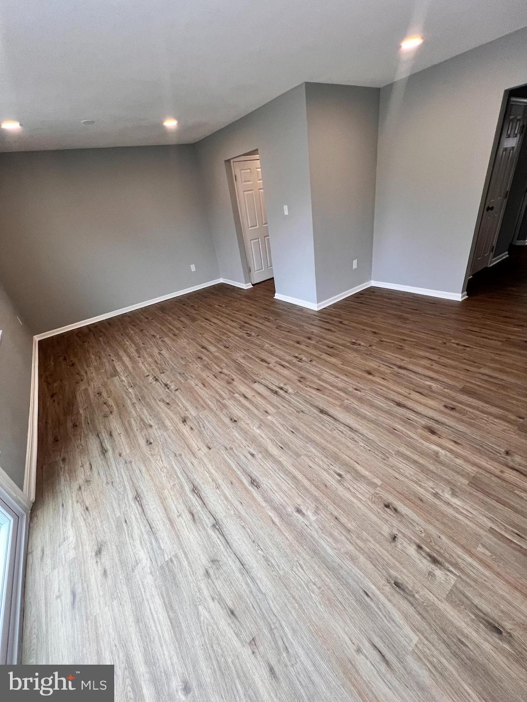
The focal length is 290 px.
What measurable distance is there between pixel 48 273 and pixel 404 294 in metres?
5.12

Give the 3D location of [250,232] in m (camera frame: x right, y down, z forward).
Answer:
(-0.23, -2.11, 5.07)

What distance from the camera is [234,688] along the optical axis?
1.02m

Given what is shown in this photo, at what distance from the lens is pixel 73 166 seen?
3996mm

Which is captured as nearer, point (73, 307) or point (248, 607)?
point (248, 607)

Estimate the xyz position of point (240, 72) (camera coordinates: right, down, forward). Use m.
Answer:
(-0.18, -2.23, 2.29)

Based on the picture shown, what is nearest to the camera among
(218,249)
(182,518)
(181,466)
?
(182,518)

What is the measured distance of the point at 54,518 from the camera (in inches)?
67.0

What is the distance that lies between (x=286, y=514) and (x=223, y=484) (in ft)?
1.44

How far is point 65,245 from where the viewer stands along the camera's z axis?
4188 millimetres

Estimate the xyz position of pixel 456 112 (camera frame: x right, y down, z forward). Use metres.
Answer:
(1.98, -2.46, 2.94)

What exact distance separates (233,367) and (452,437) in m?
1.93

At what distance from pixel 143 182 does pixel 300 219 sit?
2801 millimetres

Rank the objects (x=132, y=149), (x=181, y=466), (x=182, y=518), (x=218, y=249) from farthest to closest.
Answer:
1. (x=218, y=249)
2. (x=132, y=149)
3. (x=181, y=466)
4. (x=182, y=518)

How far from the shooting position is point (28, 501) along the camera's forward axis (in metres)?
1.76

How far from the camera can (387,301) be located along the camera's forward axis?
12.8ft

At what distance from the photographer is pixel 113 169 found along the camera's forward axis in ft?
14.1

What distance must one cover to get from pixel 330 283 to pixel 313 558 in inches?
129

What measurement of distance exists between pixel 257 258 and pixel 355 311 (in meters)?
2.39

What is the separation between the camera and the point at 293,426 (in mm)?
2117

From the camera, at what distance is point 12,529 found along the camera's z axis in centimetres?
152

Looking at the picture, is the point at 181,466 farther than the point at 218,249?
No

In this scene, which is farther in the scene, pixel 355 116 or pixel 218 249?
pixel 218 249
